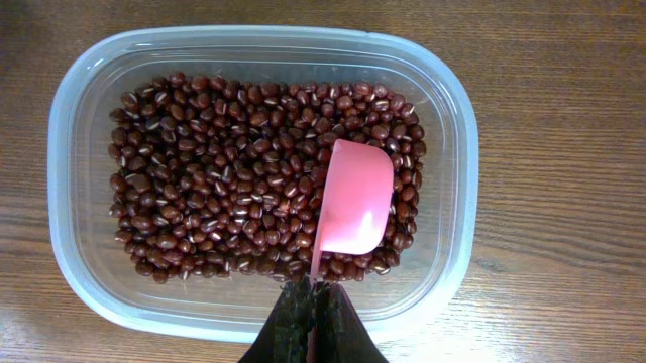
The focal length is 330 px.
Query: Find the gripper displacement, left-right and up-down in the camera view, that aligns it with the bowl at pixel <216, 309>.
Result: Left by 6.4 cm; down by 8.4 cm
Query: Determine if the end effector, advanced 10 cm along its pointing direction, would still be short of the bowl at pixel <216, 309>. (Y/N)
Result: N
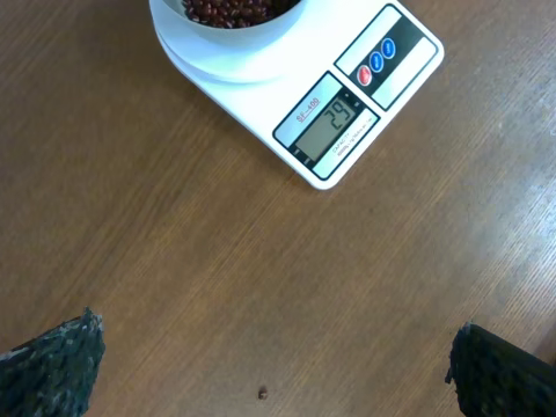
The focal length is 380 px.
Query: Find the gripper displacement, left-right and up-down in the camera view, that aligns it with the scale at pixel <314, 87>.
Result: Right by 2.4 cm; up by 2.9 cm
Query: Determine if the end effector, advanced 11 cm along its pointing direction, would still be short of the scale at pixel <314, 87>. (Y/N)
Result: Y
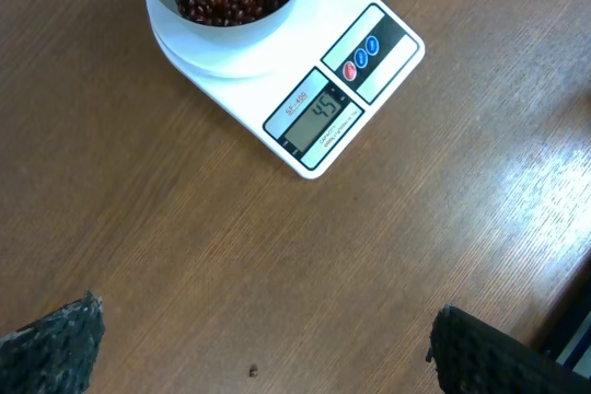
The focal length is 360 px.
Query: Find the gripper displacement, left-right and up-down in the camera view, that aligns it with the scale at pixel <302, 72>.
Result: Right by 2.4 cm; up by 3.6 cm
Query: Determine if the end effector, advanced 39 cm along its pointing direction, would still be short of the scale at pixel <302, 72>. (Y/N)
Result: N
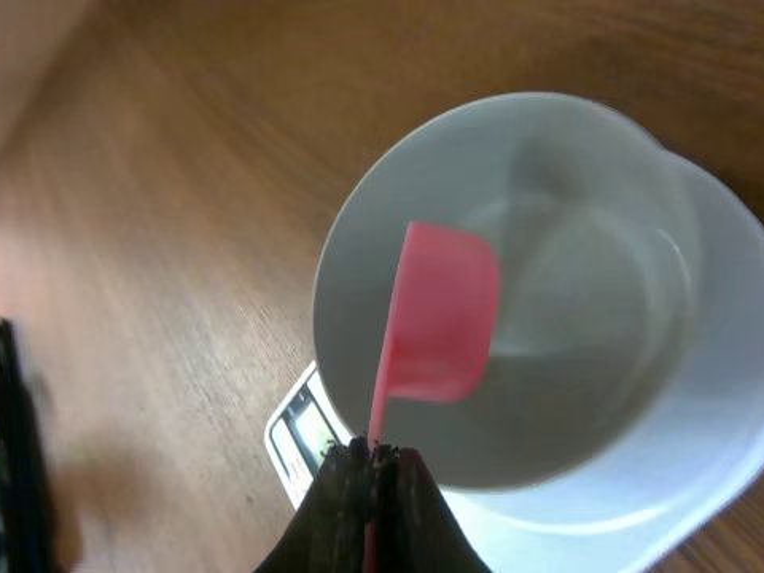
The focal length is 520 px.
Query: Find the gripper displacement, left-right and up-down in the camera view, that aligns it with the pink scoop at pixel <443, 307>.
Result: Right by 1.3 cm; up by 1.9 cm
Query: Determine if the end effector, advanced 2 cm along its pointing direction, would still be short of the pink scoop at pixel <443, 307>. (Y/N)
Result: Y
